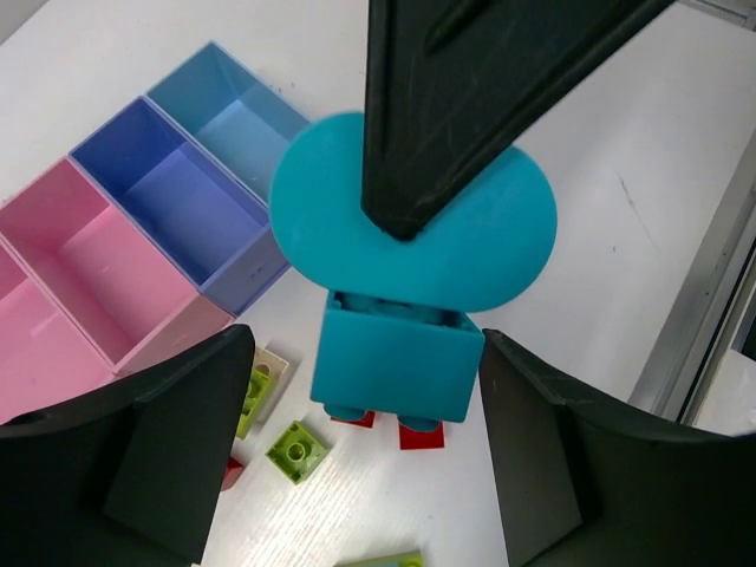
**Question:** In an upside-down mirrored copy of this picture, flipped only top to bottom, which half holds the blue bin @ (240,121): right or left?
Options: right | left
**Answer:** left

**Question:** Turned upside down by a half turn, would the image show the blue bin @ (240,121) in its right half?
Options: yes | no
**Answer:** yes

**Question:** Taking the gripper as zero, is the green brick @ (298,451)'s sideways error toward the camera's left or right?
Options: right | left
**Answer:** left

